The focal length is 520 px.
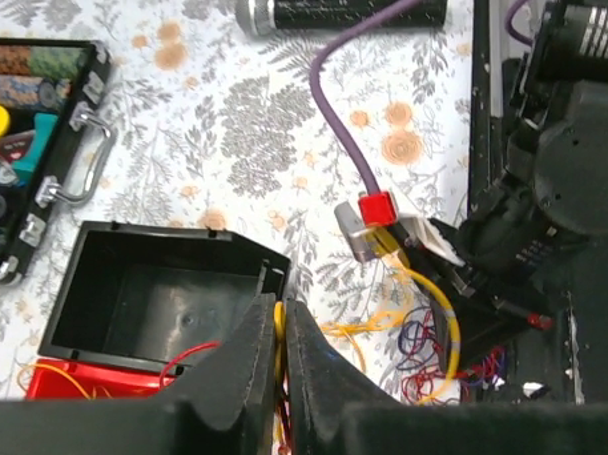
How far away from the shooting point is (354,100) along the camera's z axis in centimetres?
55.6

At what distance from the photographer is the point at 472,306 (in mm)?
352

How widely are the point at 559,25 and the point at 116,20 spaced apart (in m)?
0.554

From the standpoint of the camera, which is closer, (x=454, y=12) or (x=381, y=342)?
(x=381, y=342)

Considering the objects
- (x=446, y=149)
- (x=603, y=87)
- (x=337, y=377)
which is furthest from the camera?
(x=446, y=149)

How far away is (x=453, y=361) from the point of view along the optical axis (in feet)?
1.302

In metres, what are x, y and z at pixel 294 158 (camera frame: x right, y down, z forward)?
(-0.010, -0.069, 0.537)

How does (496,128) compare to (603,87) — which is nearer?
(603,87)

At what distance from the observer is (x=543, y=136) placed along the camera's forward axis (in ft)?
0.864

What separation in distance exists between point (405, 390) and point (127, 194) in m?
0.343

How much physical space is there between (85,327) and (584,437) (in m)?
0.468

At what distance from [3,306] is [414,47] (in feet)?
1.674

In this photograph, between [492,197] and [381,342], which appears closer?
[492,197]

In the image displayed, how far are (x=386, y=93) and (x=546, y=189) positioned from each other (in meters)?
0.320

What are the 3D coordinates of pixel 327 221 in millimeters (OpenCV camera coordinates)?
(23, -5, 501)

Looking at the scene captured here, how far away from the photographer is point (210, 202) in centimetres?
53.0

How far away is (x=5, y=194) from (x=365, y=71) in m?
0.407

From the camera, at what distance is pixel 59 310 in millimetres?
415

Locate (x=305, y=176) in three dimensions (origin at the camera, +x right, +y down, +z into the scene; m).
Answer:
(0.001, -0.051, 0.526)

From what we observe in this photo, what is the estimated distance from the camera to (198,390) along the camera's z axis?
0.080 m

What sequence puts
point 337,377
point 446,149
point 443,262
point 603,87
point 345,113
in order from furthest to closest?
1. point 345,113
2. point 446,149
3. point 443,262
4. point 603,87
5. point 337,377

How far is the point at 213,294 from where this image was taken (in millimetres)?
484

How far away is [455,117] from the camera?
1.736 ft
